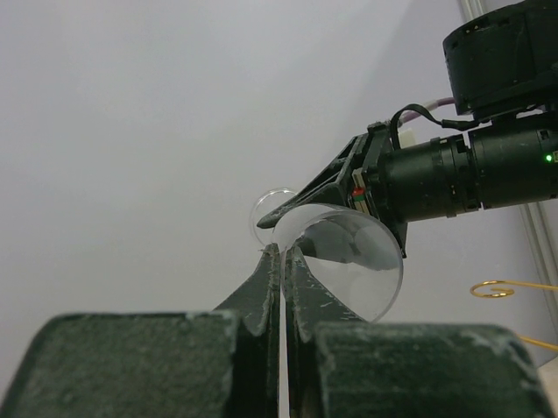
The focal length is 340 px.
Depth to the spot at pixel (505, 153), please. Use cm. It's 21.0cm away.
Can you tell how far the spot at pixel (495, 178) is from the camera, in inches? It's 8.4in away.
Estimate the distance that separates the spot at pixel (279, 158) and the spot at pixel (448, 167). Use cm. Close to 38.7cm.
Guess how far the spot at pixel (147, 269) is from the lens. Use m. About 0.519m from the camera.
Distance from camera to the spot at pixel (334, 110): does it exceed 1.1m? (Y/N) N
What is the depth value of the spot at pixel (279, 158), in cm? It's about 59.2cm away.
